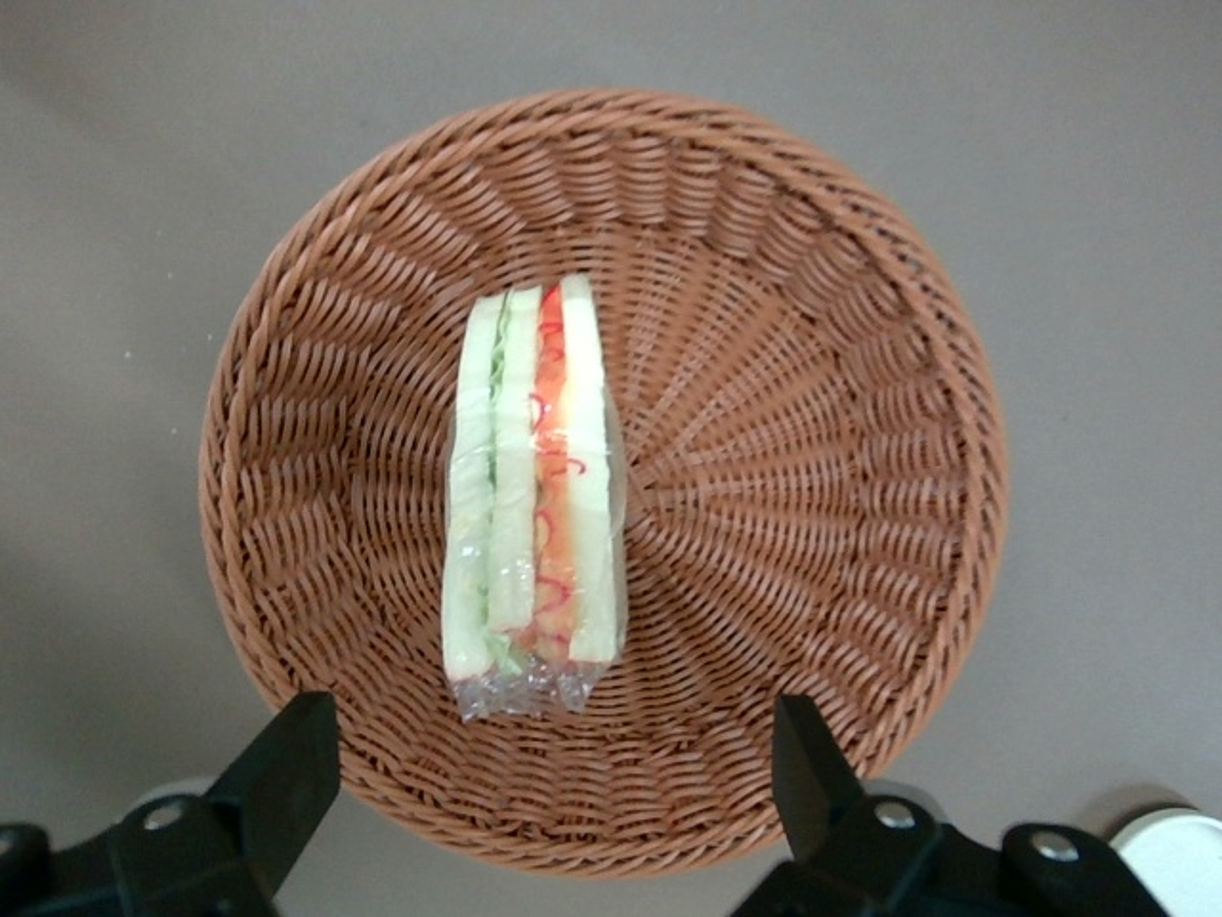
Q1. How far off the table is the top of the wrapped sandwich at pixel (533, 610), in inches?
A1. 5.3 inches

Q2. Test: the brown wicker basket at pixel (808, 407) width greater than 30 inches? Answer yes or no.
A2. No

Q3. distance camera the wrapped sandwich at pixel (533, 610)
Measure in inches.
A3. 8.0 inches

